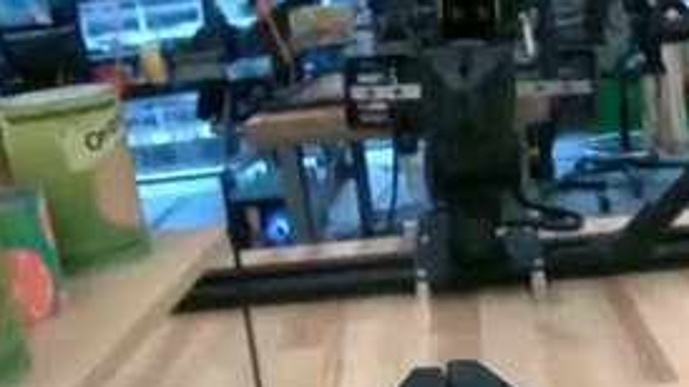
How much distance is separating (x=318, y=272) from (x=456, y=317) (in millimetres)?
182

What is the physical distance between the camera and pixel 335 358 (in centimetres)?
65.9

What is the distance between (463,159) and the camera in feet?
2.420

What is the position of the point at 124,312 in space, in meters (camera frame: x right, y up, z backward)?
(-0.106, -0.058, -0.392)

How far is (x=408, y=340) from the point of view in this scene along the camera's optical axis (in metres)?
0.673

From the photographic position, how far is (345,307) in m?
0.771

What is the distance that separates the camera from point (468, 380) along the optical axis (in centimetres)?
9.8

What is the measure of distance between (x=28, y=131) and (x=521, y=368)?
37.7 cm

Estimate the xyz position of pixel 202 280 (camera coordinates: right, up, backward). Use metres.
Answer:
(-0.146, -0.091, -0.844)

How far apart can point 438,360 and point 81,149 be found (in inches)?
12.79

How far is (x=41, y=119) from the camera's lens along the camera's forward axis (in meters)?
0.438

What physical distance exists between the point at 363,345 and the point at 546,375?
16.4 cm

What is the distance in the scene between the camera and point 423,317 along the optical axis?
0.718m

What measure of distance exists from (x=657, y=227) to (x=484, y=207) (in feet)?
0.527

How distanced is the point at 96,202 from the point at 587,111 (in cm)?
37.2

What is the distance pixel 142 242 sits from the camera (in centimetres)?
48.1

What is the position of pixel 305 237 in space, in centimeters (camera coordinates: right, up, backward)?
(-10.3, -12.2, -219.2)

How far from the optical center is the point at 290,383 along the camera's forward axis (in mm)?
627
